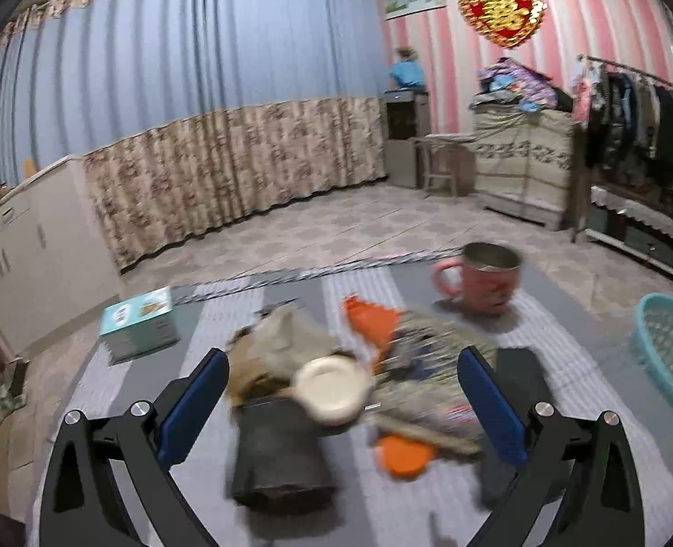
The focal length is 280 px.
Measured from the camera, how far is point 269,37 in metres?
1.704

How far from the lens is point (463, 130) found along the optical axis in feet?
7.307

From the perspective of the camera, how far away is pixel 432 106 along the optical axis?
92.94 inches

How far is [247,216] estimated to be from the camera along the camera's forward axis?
7.838 ft

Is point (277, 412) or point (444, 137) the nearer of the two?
point (277, 412)

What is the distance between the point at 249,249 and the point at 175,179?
0.866 meters

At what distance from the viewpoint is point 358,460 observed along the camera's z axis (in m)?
0.177

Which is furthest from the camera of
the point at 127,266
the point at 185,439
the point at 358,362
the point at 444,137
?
the point at 444,137

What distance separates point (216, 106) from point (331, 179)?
4.368ft

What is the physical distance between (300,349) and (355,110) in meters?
2.799

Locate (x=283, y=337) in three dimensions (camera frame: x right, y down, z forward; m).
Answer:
(-0.052, 0.062, 0.263)

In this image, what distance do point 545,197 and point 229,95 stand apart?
2496 millimetres

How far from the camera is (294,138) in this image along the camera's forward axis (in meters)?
2.284

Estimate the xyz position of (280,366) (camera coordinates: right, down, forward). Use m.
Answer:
(-0.052, 0.086, 0.246)

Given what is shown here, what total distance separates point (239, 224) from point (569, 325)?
2313 mm

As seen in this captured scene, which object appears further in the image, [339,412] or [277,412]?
[339,412]

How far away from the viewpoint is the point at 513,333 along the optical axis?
0.861 ft

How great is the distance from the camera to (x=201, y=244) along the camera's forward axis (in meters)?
1.964

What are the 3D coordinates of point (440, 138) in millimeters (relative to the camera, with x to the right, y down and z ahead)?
(870, -1139, 2054)

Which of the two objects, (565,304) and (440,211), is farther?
(440,211)

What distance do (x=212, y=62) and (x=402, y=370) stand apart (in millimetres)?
2392

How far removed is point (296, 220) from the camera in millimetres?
2160

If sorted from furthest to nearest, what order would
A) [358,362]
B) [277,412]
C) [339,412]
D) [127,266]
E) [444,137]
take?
[444,137]
[127,266]
[358,362]
[339,412]
[277,412]
